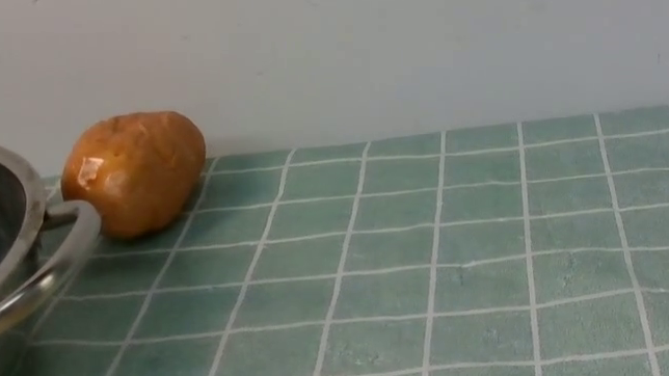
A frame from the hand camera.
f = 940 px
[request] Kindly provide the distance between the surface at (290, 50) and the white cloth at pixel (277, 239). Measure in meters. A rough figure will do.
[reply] Not visible
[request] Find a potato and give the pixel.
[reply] (137, 170)
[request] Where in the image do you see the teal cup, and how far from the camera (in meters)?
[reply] Not in this picture
